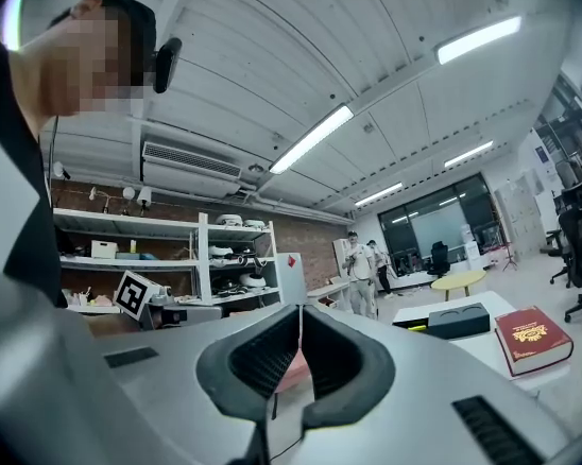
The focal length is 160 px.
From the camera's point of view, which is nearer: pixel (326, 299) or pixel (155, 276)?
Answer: pixel (155, 276)
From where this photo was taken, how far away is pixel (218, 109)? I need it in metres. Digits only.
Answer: 1.44
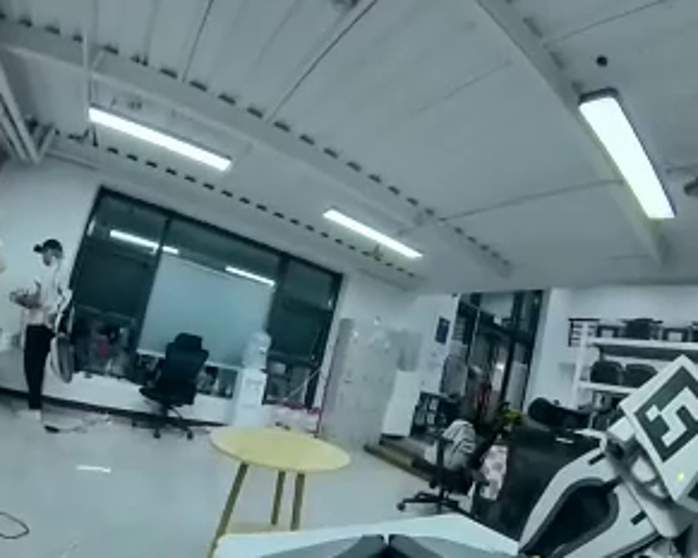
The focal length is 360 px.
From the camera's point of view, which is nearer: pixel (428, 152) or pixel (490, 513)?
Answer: pixel (490, 513)
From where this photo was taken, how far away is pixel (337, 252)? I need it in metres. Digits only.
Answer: 5.30
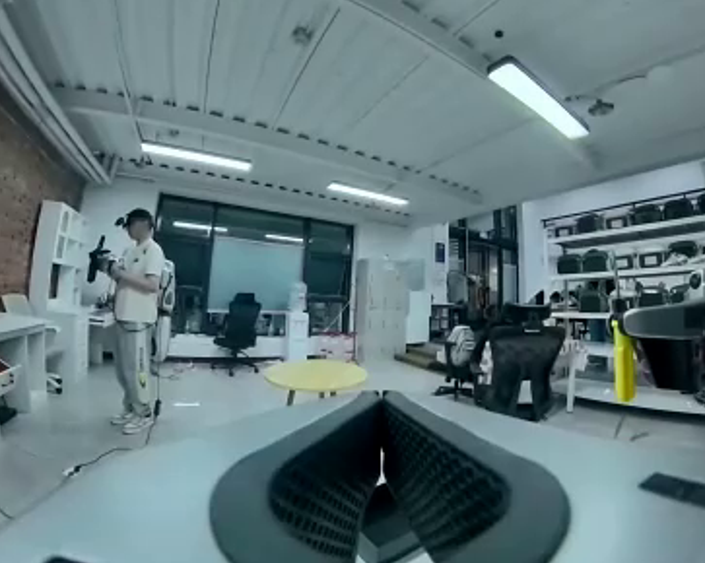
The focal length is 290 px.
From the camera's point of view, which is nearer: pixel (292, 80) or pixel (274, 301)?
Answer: pixel (292, 80)
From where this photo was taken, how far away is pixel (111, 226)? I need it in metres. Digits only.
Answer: 3.83
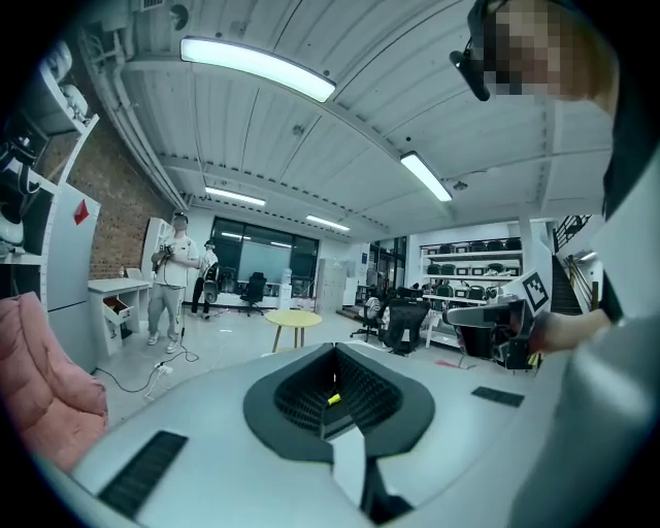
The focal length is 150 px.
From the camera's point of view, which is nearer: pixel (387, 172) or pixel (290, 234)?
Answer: pixel (387, 172)
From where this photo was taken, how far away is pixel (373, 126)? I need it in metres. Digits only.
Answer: 1.41
